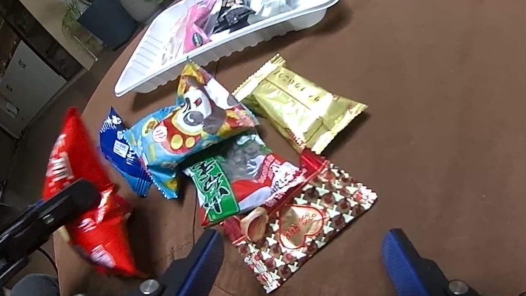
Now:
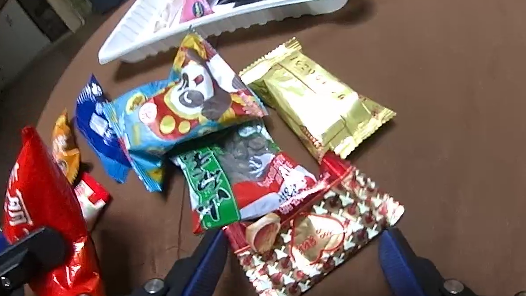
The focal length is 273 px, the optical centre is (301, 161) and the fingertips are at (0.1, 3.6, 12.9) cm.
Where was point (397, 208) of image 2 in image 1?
[370, 194]
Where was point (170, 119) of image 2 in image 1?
[178, 137]
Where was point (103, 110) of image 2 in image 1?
[123, 136]
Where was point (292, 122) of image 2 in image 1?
[279, 127]
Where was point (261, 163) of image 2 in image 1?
[256, 164]
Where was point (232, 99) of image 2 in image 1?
[227, 115]
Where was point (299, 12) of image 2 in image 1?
[284, 30]
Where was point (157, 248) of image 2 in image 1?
[175, 245]
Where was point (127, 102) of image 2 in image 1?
[143, 126]
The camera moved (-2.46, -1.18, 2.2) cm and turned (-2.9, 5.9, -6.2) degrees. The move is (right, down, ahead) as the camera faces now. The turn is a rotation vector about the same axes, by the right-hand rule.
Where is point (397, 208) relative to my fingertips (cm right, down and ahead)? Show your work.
Match in image 1: (370, 194)
Lens distortion: small
Corrected for the turn = (370, 194) rotated by (2.9, -5.9, 6.2) degrees = (337, 185)
Parallax in x = 337 - 397 = -60 px
Pixels from centre = 337 - 301 = 36 px
Depth = (focal length · move right - pixels from centre · move ahead) / parallax = (273 · (-2.46) - 36 · 2.2) / (-60) = (-671.58 - 79.2) / (-60) = -750.78 / (-60) = 12.5 cm
Right of the camera ≈ 4.7 cm
Down from the camera ≈ 2.2 cm
Offset = (right, down, depth) - fingertips = (4.7, 2.2, 12.5) - (0.1, 3.6, 12.9) = (4.6, -1.4, -0.4) cm
Is that point where the fingertips would close? maybe
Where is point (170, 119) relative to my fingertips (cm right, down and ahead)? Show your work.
Match in image 1: (178, 137)
Lens distortion: significant, but it mostly cancels in the depth
Corrected for the turn = (178, 137) rotated by (2.9, -5.9, 6.2) degrees = (146, 106)
Parallax in x = 146 - 170 = -24 px
Pixels from centre = 146 - 301 = -155 px
Depth = (focal length · move right - pixels from centre · move ahead) / parallax = (273 · (-2.46) - (-155) · 2.2) / (-24) = (-671.58 - (-341)) / (-24) = -330.58 / (-24) = 13.8 cm
Right of the camera ≈ -7.2 cm
Down from the camera ≈ -2.4 cm
Offset = (right, down, depth) - fingertips = (-7.2, -2.4, 13.8) - (0.1, 3.6, 12.9) = (-7.3, -6.0, 0.9) cm
Is that point where the fingertips would close? no
